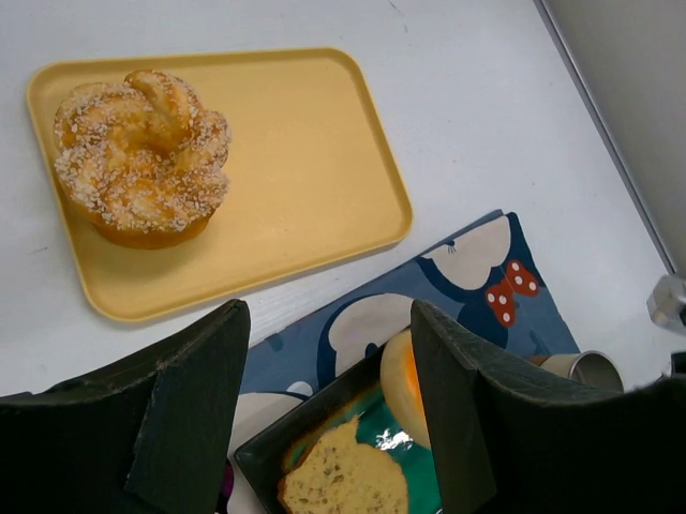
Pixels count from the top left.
Camera distance of the point at (321, 367)?
Answer:
Estimated at 37.0 cm.
Looking from the camera, how much further away is the point at (630, 272) than the point at (479, 479)?
Answer:
Approximately 50.3 cm.
Which one is closer to the lens, the point at (563, 266) or the point at (237, 21), in this image?
Answer:
The point at (237, 21) is the nearer one.
How far does the point at (108, 92) lie from the point of view of this shot?
Answer:
27.6 cm or so.
How far away from the viewer does the point at (241, 17) sit?
Answer:
Maybe 41.8 cm.
Quick check: how far is the point at (237, 21) from the point at (563, 266)?
Answer:
I'd say 46.8 cm.
